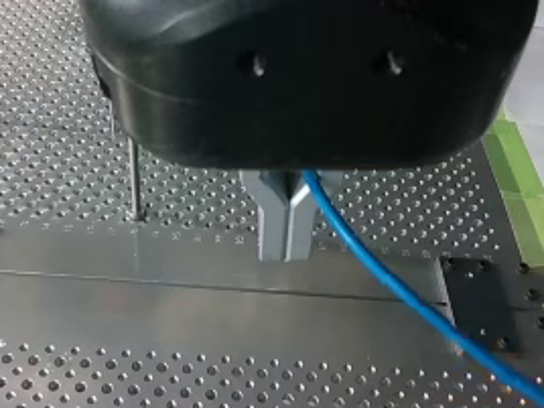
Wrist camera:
- So which is further, point (317, 258) or point (171, 396)? Answer in a sentence.
- Comparing point (171, 396) and point (317, 258), the more distant object is point (317, 258).
- So which is further, point (195, 396) or point (419, 193)? Answer in a sentence.
- Comparing point (419, 193) and point (195, 396), the more distant object is point (419, 193).
- So which is further, point (394, 183) or point (429, 337)? Answer in a sentence.
- Comparing point (429, 337) and point (394, 183), the more distant object is point (394, 183).
- Now find how far point (394, 183) is from point (419, 193). Answer in a sentence.
- Point (419, 193) and point (394, 183) are 2.7 cm apart.
- What depth does the camera see point (266, 297) at? Answer in a sentence.
- The camera sees point (266, 297) at a depth of 54.4 cm.
- So how far is point (266, 297) from point (317, 258)? Answer in a sentence.
- Point (317, 258) lies at a distance from point (266, 297) of about 6.7 cm.
